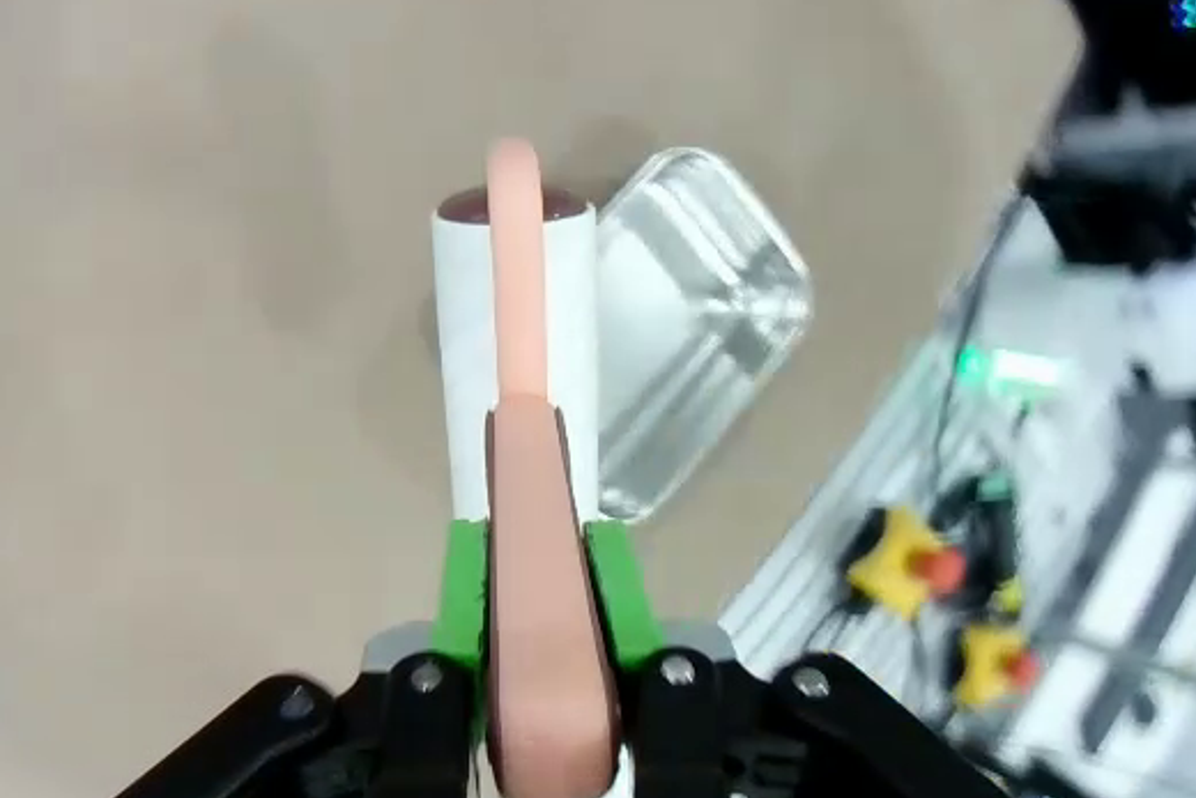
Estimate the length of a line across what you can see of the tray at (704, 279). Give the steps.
Real size ≈ 16.0 cm
Edge pixels: (704, 150), (704, 454)
Size in pixels = 454 - 150 = 304 px
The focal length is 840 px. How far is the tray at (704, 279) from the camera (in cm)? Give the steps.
Depth = focal length × real size / size in pixels = 840 × 16.0 / 304 = 44.2 cm
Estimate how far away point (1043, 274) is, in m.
0.750
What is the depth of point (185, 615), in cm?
38.8
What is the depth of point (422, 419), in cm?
43.2
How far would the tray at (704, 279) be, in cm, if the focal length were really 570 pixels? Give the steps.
Depth = focal length × real size / size in pixels = 570 × 16.0 / 304 = 30.0 cm
